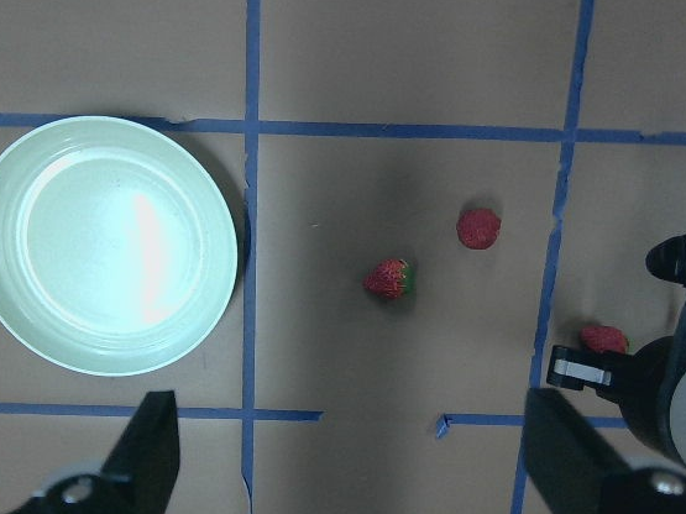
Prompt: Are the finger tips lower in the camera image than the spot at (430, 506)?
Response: No.

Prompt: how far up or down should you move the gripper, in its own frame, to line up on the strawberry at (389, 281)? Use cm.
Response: Down by 2.8 centimetres.

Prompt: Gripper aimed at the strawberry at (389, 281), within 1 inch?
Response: No.

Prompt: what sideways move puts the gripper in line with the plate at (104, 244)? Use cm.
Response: Left by 17.4 centimetres.

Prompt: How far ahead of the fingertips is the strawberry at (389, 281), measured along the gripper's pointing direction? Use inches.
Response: 10.6 inches.

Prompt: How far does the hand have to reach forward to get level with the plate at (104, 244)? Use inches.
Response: 11.2 inches.

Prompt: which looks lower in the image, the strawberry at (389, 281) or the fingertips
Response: The fingertips.

